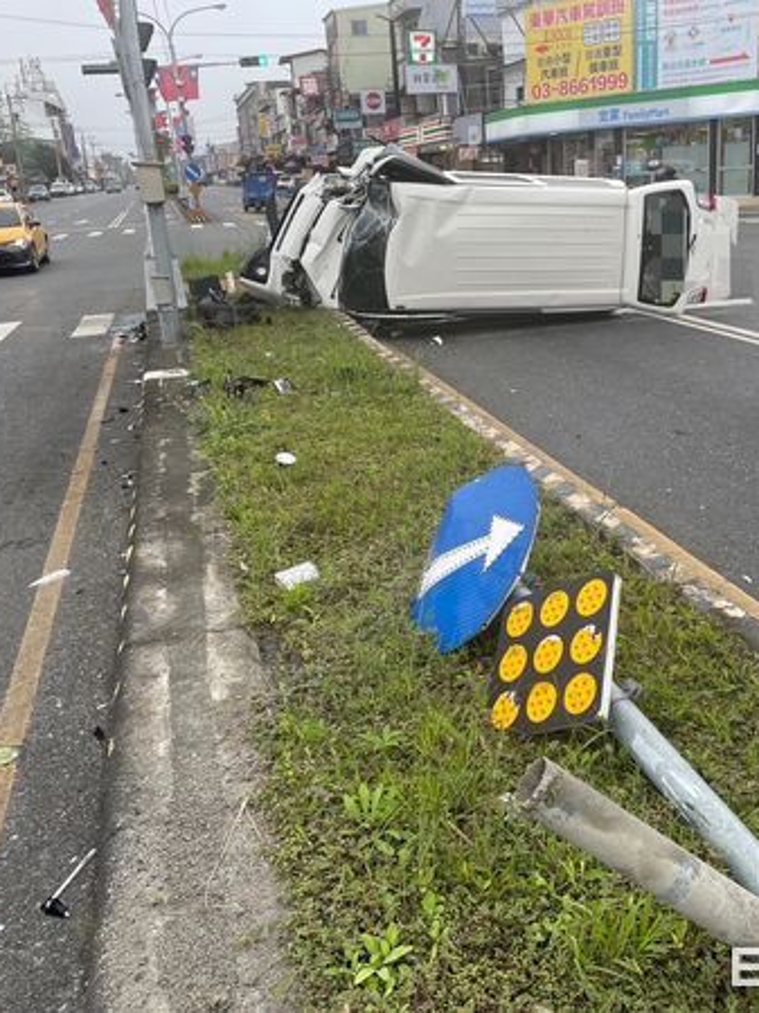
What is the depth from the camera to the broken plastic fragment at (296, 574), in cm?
461.7
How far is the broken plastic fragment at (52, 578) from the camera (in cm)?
522.7
